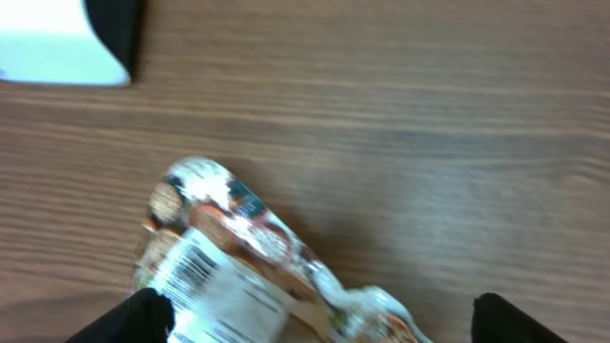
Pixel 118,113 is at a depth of 23.5 cm.
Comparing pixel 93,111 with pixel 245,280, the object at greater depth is pixel 93,111.
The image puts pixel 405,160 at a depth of 20.8 cm.
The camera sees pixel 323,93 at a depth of 22.0 cm.
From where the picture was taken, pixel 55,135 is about 23.8 cm away.
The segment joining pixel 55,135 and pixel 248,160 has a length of 10.9 cm.
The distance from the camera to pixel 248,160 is 22.0 cm.
